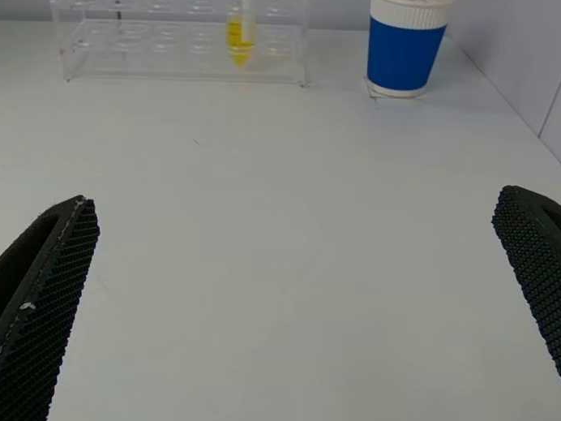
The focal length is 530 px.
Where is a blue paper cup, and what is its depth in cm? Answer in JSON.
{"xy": [408, 23], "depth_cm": 45.4}
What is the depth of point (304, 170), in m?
0.400
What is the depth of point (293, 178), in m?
0.391
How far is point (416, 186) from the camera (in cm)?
38.7
